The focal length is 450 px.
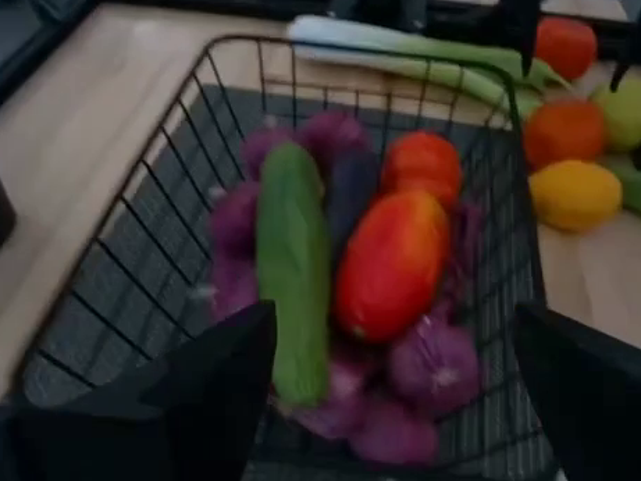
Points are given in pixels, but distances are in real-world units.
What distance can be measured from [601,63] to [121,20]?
0.605 m

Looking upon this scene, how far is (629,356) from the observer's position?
0.233 feet

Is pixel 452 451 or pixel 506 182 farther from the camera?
pixel 506 182

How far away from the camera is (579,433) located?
76 mm

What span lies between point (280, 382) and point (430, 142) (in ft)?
0.689

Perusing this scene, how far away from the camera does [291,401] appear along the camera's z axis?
211mm

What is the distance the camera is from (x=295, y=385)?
8.25 inches

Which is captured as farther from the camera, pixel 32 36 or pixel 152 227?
pixel 32 36

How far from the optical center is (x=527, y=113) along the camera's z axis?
0.445 meters

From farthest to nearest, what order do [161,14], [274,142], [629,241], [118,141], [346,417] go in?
[161,14], [118,141], [629,241], [274,142], [346,417]

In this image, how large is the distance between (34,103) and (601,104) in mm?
564

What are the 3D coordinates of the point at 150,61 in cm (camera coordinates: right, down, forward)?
(-19.0, -20.2, 52.9)

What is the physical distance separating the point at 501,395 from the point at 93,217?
1.138ft

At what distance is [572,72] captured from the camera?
0.492m

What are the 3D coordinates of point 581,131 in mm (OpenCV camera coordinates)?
(224, -94, 367)

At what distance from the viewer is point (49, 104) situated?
47.9 centimetres

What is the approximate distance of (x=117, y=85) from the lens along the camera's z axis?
50.1cm

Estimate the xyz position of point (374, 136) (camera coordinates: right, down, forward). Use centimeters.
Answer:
(5.5, -10.4, 45.1)

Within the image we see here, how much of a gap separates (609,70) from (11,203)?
66.0 cm

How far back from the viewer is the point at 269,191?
0.248 m

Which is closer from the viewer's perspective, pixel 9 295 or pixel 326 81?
pixel 9 295

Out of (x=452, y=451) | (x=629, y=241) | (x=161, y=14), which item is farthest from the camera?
(x=161, y=14)
